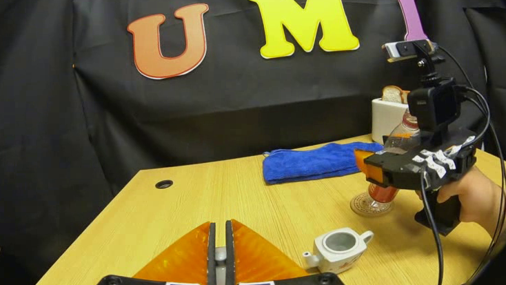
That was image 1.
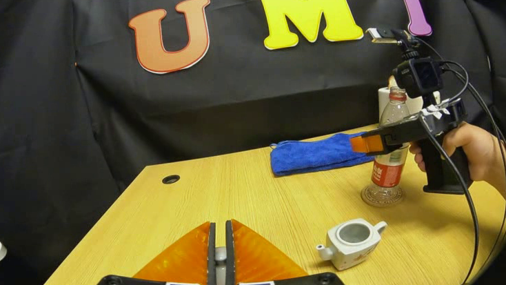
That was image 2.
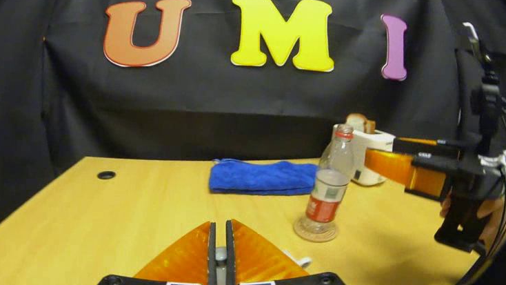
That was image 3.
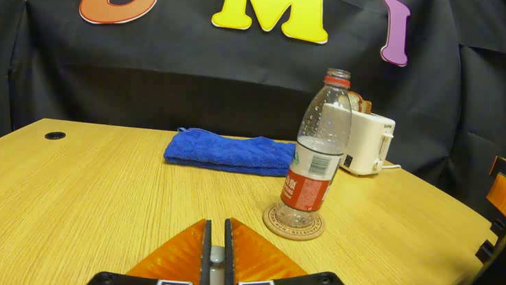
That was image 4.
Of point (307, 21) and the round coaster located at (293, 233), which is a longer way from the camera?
point (307, 21)
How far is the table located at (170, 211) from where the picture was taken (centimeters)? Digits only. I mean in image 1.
42.6
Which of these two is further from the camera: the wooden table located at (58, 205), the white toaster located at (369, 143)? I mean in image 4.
white toaster
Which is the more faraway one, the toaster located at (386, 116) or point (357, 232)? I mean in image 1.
toaster located at (386, 116)
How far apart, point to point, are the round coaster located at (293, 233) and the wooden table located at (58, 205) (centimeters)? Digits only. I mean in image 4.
30.1
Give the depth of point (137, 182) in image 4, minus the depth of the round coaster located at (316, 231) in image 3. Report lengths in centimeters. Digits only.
-5.1
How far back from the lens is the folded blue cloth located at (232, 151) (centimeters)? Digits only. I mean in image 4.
43.6
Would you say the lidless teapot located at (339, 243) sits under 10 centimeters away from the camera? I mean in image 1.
nope
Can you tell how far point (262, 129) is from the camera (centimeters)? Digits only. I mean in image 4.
62.5
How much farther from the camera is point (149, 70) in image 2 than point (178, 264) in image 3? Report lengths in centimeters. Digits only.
54.0
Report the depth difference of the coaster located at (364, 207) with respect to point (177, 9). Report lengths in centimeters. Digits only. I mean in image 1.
-23.2
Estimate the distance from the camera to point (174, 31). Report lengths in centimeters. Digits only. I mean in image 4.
48.0
